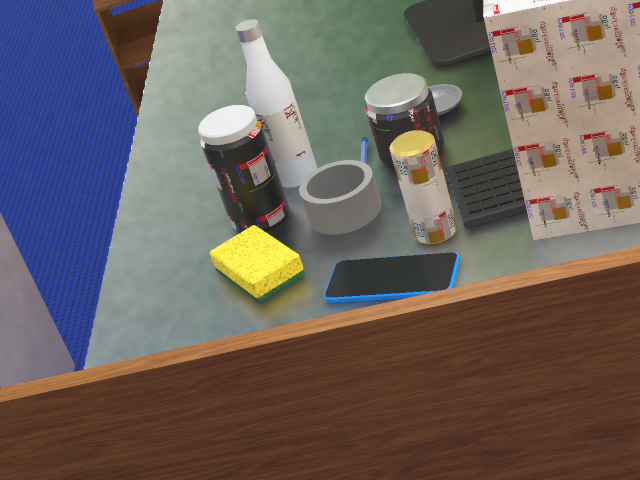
Looking through the camera, the bottle at (275, 108) is about 1.73 metres away.
The sponge at (257, 263) is at a depth of 1.62 metres.
The vector from the sponge at (257, 263) to the jar at (243, 168) has a length of 0.13 metres.
The camera's distance to the point at (221, 392) comes out to 1.16 metres.
